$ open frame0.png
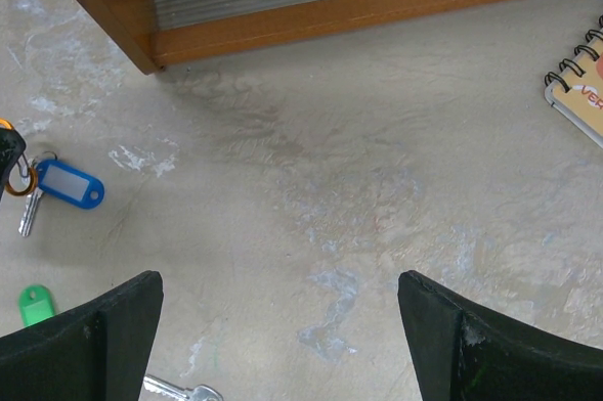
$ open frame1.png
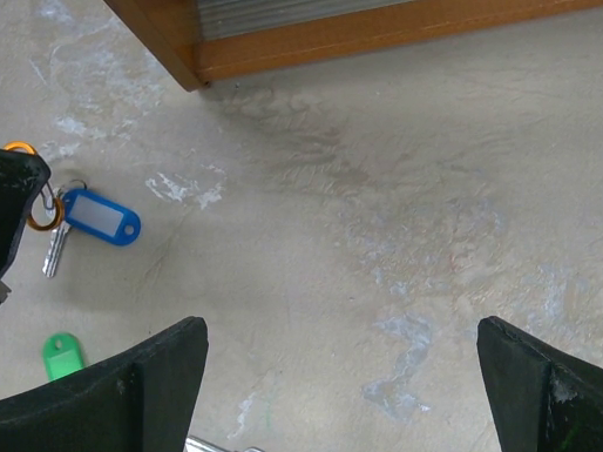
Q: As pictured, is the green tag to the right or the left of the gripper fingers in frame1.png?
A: Left
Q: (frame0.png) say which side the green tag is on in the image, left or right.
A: Left
